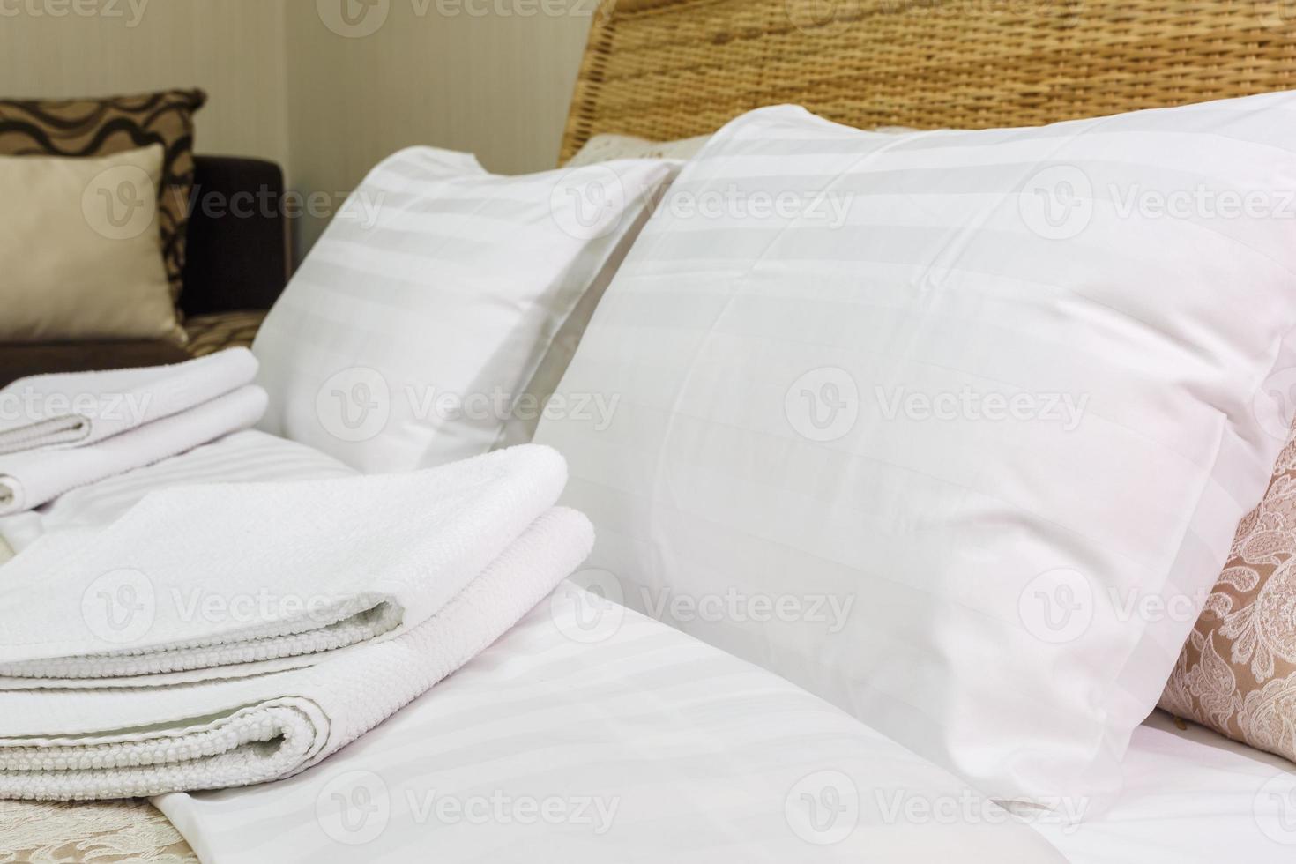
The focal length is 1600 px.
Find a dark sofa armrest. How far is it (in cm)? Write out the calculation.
Location: (234, 236)
Opposite edges: (227, 311), (242, 158)
Size in the image = √((242 − 227)² + (311 − 158)²) = 154 px
Actual size ≈ 34.3 cm
Distance from the camera = focal length × actual size / size in the image = 1600 × 34.3 / 154 = 356.4 cm
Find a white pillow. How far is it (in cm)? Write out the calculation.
Location: (440, 303)
Opposite edges: (272, 432), (669, 163)
Size in the image = √((669 − 272)² + (432 − 163)²) = 480 px
Actual size ≈ 63.5 cm
Distance from the camera = focal length × actual size / size in the image = 1600 × 63.5 / 480 = 211.7 cm
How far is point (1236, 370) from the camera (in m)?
1.567
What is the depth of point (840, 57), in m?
2.259
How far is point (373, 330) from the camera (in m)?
2.134
